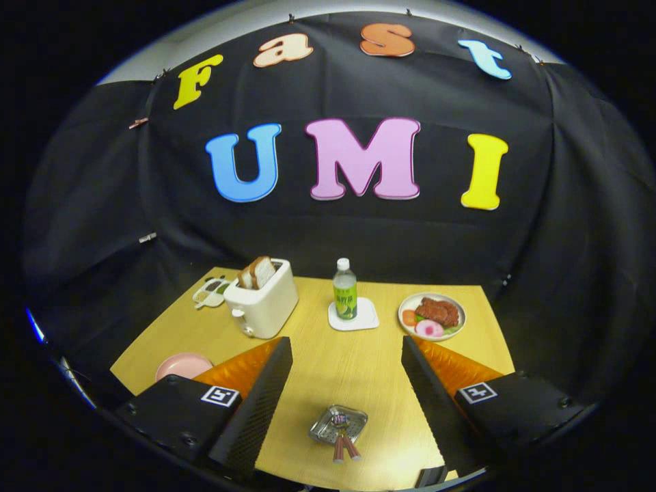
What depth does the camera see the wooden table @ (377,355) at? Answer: Approximately 49.3 centimetres.
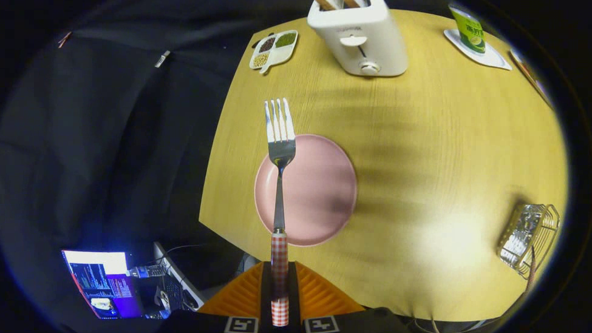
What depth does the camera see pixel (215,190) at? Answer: Approximately 55.7 centimetres.
